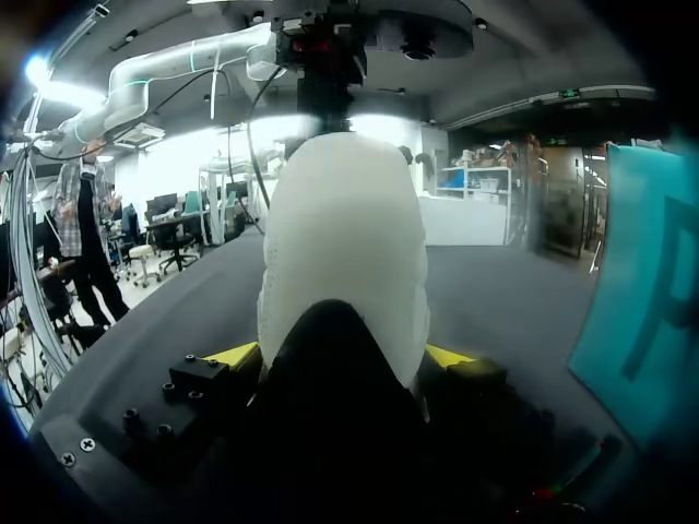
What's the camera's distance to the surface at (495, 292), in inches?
Roughly 9.0 in
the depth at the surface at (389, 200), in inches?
Roughly 2.8 in
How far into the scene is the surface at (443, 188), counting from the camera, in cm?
Roughly 438.1 cm
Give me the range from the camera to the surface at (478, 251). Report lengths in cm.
Roughly 40.7 cm
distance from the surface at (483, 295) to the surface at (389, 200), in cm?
Roughly 21.5 cm
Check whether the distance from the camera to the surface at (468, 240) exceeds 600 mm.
No
